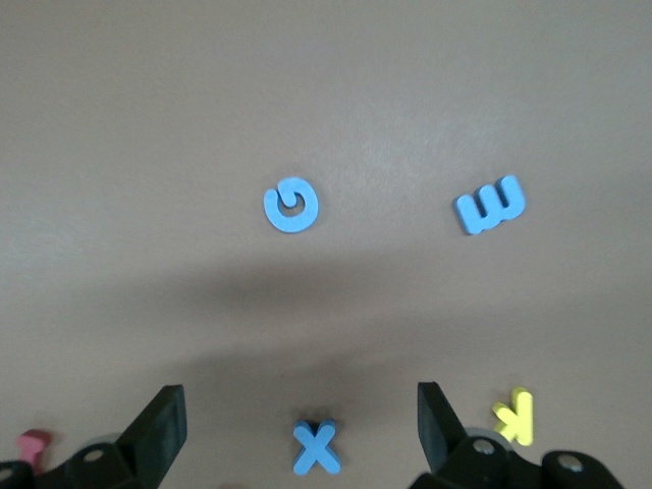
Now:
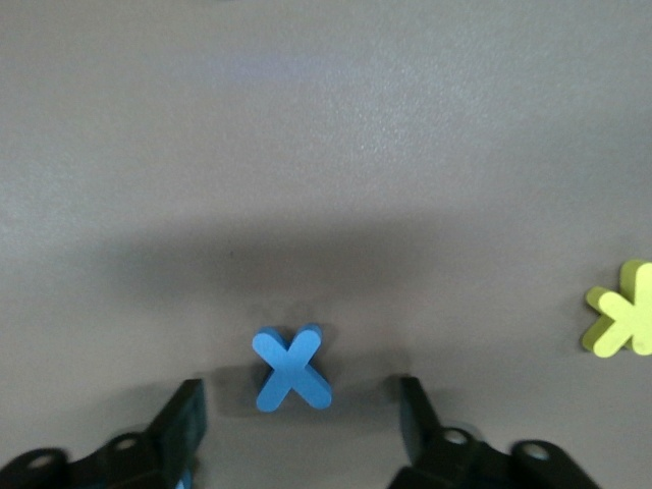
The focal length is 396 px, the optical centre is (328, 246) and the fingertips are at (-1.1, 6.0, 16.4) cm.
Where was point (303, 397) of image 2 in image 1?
[323, 465]
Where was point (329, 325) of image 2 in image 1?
[340, 421]
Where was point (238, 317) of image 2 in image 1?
[284, 414]
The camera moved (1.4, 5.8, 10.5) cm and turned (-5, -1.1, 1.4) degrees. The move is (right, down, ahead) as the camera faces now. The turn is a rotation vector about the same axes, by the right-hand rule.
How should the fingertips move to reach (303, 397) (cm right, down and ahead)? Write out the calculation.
Same point in image 1: (323, 465)
Lens distortion: small
Without the rotation = (323, 465) rotated by (5, 1.1, -1.4) degrees = (335, 422)
Disparity in x = 335 - 303 = 32 px
Pixels from centre = 335 - 328 = 7 px
Depth = (focal length * move right - pixels from centre * move ahead) / disparity = (396 * 1.4 - 7 * 10.5) / 32 = (554.4 - 73.5) / 32 = 480.9 / 32 = 15.0 cm
Right of the camera = (x - centre x) * depth / focal length = (303 - 328) * 15.0 / 396 = -0.9 cm
Down from the camera = (y - centre y) * depth / focal length = (397 - 246) * 15.0 / 396 = 5.7 cm
Offset = (right, down, depth) - fingertips = (-0.9, 5.7, 15.0) - (-1.1, 6.0, 16.4) = (0.2, -0.3, -1.4) cm
Between the fingers? yes
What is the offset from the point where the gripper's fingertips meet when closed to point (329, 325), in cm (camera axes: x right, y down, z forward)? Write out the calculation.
Same point in image 1: (340, 421)
Lens distortion: small
Without the rotation = (340, 421) rotated by (5, 1.1, -1.4) degrees = (351, 381)
Disparity in y = 381 - 325 = 56 px
Pixels from centre = 381 - 246 = 135 px
Depth = (focal length * move down - pixels from centre * move ahead) / disparity = (396 * 5.8 - 135 * 10.5) / 56 = (2296.8 - 1417.5) / 56 = 879.3 / 56 = 15.7 cm
Right of the camera = (x - centre x) * depth / focal length = (329 - 328) * 15.7 / 396 = 0.0 cm
Down from the camera = (y - centre y) * depth / focal length = (325 - 246) * 15.7 / 396 = 3.1 cm
Offset = (right, down, depth) - fingertips = (0.0, 3.1, 15.7) - (-1.1, 6.0, 16.4) = (1.1, -2.9, -0.7) cm
Between the fingers? no
